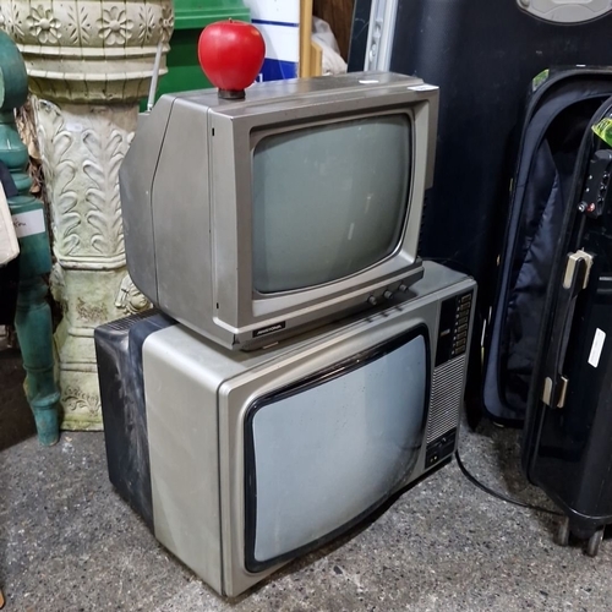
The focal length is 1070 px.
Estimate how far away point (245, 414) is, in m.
1.28
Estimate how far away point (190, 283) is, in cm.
129.0
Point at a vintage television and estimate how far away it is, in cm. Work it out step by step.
Location: (279, 427)
Opposite edges: (110, 479), (463, 365)
Span in pixels = √((463 − 110)² + (479 − 365)²) = 371 px
Physical span ≈ 48.0 cm
Depth = focal length × physical span ÷ span in pixels = 1070 × 48.0 ÷ 371 = 138.4 cm
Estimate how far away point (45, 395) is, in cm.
166.7
